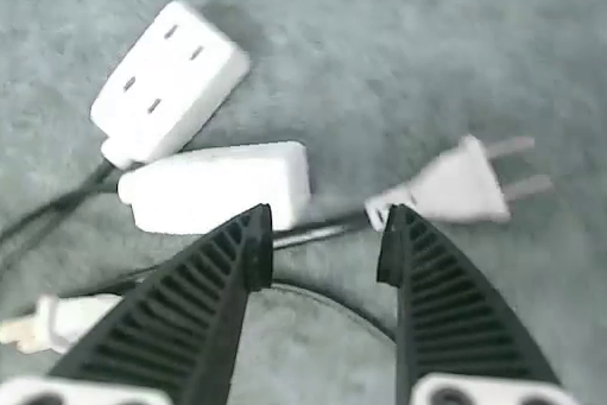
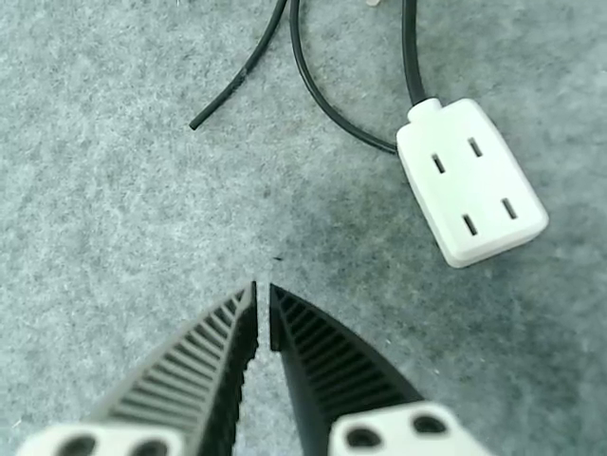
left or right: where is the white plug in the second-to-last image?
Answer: left
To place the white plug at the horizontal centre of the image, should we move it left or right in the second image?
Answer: left
